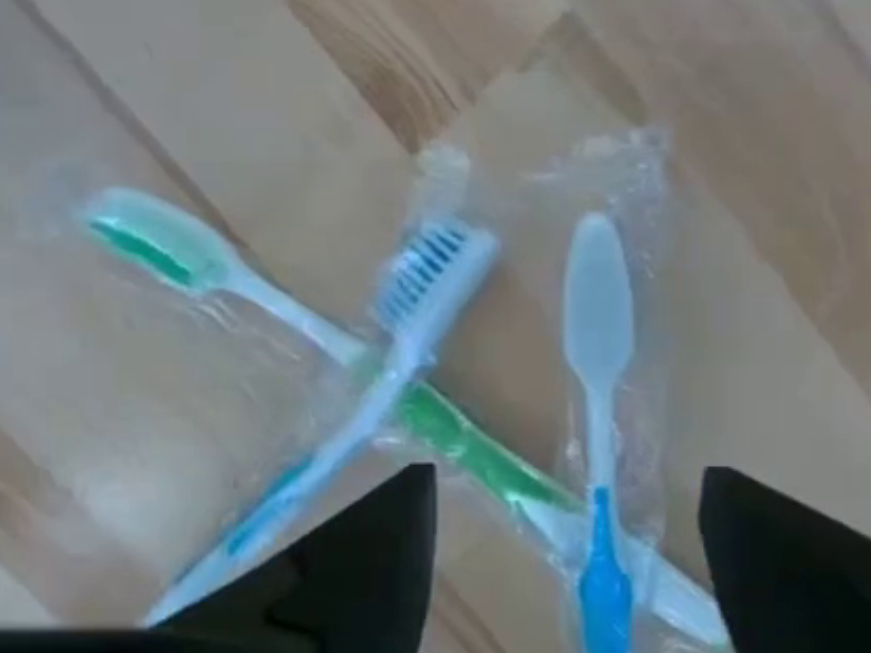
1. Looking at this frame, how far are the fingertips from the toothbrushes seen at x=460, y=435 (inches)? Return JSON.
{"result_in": 2.3}
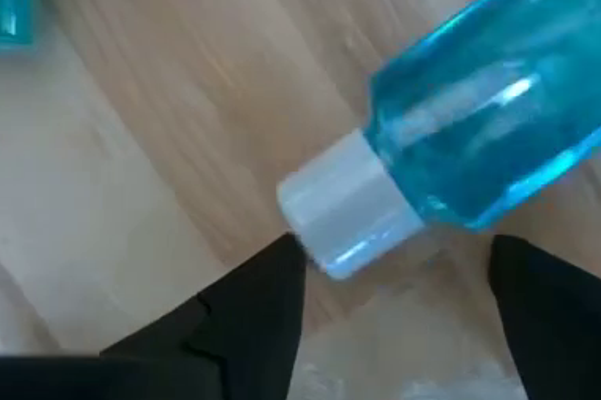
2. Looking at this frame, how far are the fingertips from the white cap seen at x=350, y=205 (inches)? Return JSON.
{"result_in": 1.0}
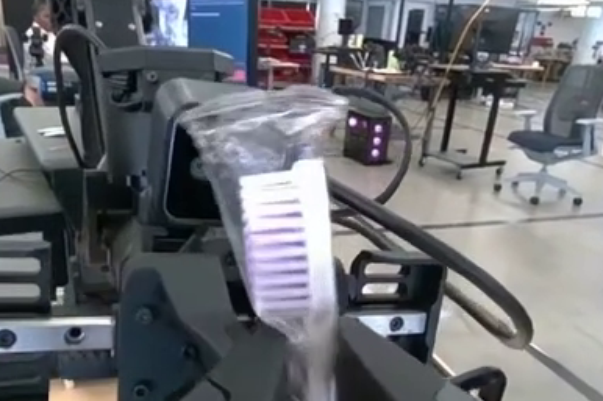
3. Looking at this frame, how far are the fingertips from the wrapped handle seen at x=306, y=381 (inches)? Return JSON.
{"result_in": 0.4}
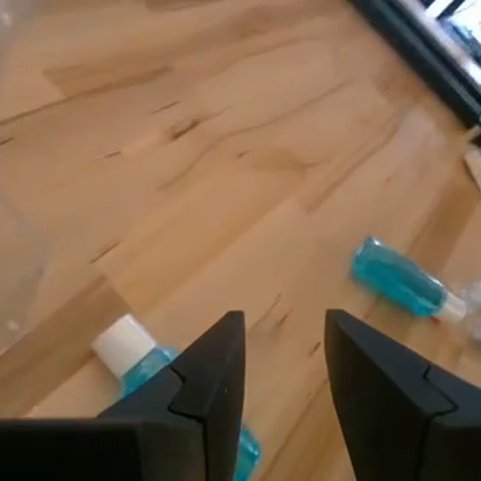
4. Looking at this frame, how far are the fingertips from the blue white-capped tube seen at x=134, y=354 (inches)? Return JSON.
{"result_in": 4.5}
